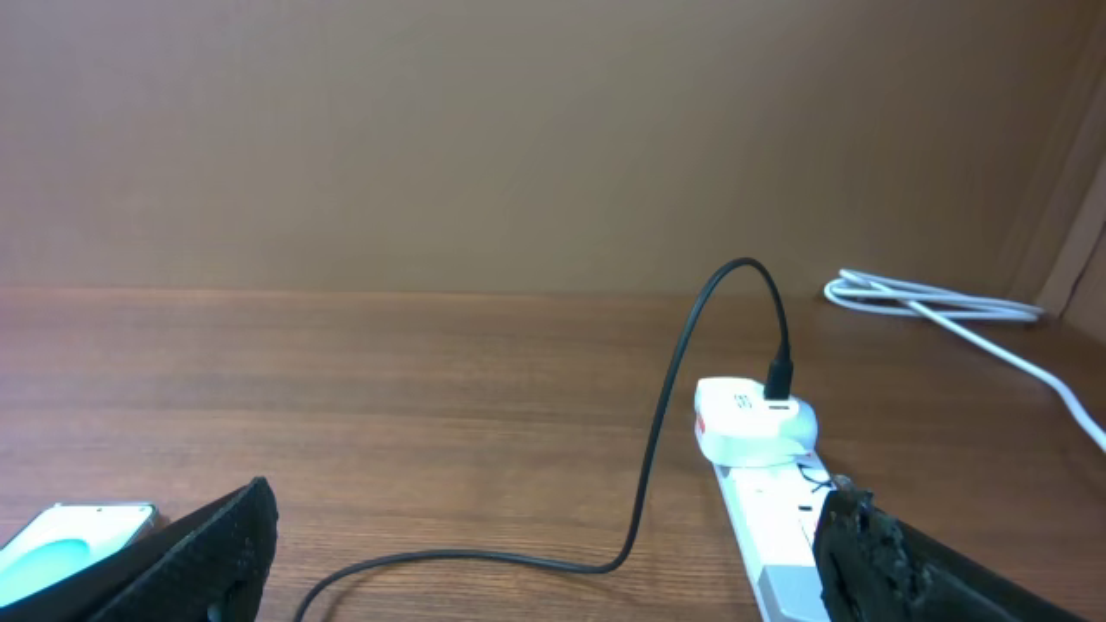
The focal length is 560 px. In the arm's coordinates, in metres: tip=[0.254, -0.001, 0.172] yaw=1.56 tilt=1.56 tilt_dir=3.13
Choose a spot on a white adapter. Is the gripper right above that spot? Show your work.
White adapter: pixel (752, 420)
Going straight down, the gripper lands: below the picture
Error right in the picture ≈ 0.124 m
Error up in the picture ≈ 0.208 m
Picture right, in the arm's axes = (cos(yaw), sin(yaw)) = (cos(1.56), sin(1.56)) = (0.011, 1.000)
Picture up, in the arm's axes = (-sin(yaw), cos(yaw)) = (-1.000, 0.011)
Move = error right × picture right + error up × picture up = 0.124 × (0.011, 1.000) + 0.208 × (-1.000, 0.011) = (-0.207, 0.126) m
Target = tip + move = (0.254, -0.001) + (-0.207, 0.126) = (0.047, 0.125) m
Distance to move = √((-0.207)² + 0.126²) = 0.242 m
Lined up (within 0.02 m)? 0.242 ≥ 0.02, so no
